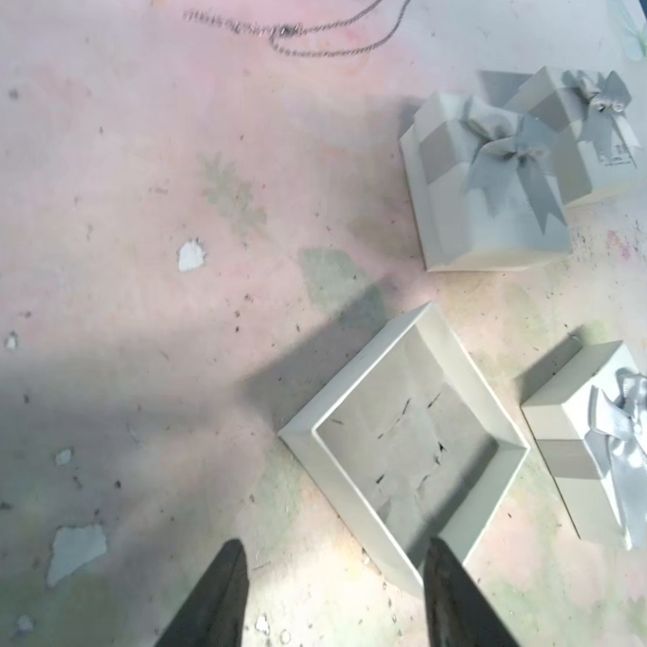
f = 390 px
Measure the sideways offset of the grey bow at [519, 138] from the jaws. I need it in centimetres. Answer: right by 8.9
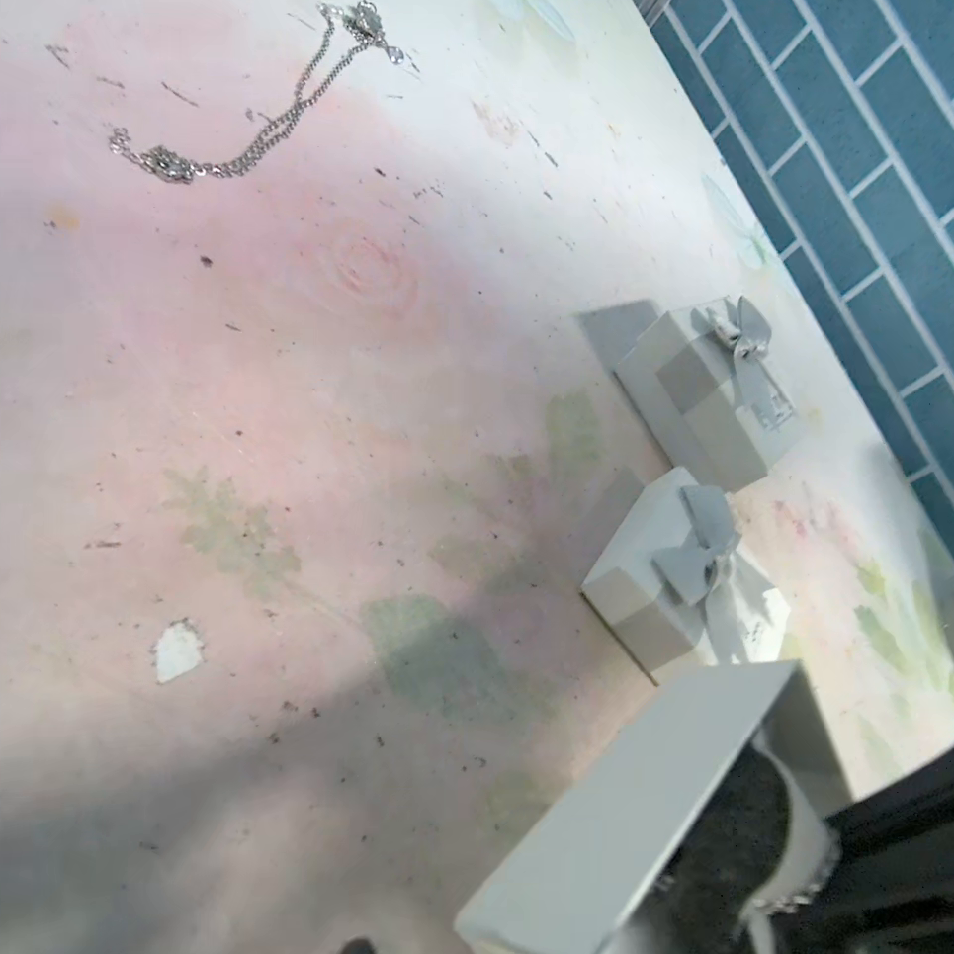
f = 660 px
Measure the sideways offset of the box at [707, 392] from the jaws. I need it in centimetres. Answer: right by 7.7
